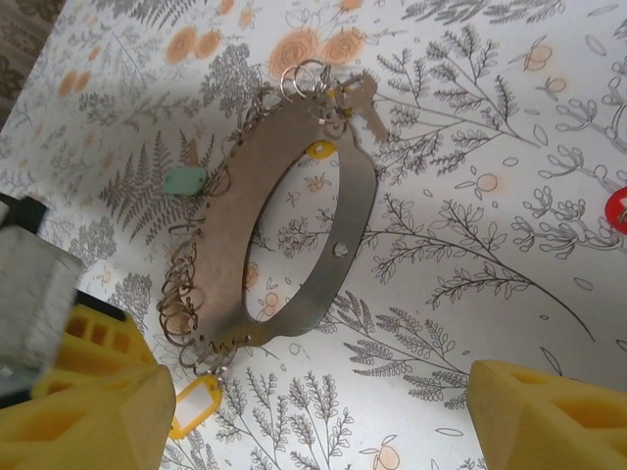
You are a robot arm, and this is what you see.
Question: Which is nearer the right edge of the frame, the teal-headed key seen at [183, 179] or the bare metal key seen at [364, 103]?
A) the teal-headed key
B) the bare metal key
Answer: B

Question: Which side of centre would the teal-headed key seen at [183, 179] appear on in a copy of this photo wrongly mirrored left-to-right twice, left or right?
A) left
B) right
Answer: A

